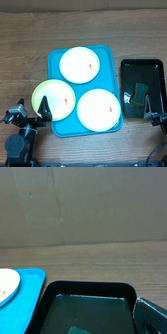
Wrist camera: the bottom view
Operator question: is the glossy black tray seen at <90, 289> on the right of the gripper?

yes

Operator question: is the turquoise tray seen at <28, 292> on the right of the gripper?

no

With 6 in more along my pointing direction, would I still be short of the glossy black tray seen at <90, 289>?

yes

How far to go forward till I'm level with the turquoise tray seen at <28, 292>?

Something like 9.7 in.

